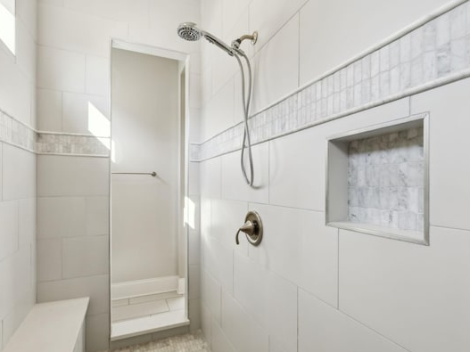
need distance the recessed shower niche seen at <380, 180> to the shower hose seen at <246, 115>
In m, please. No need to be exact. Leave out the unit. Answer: 0.6
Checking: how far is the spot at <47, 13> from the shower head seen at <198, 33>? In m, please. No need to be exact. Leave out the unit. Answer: 1.1
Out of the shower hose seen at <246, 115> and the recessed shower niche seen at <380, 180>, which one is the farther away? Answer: shower hose
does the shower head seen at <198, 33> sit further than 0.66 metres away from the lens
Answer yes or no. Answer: yes
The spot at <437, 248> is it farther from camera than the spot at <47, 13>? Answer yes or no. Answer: no
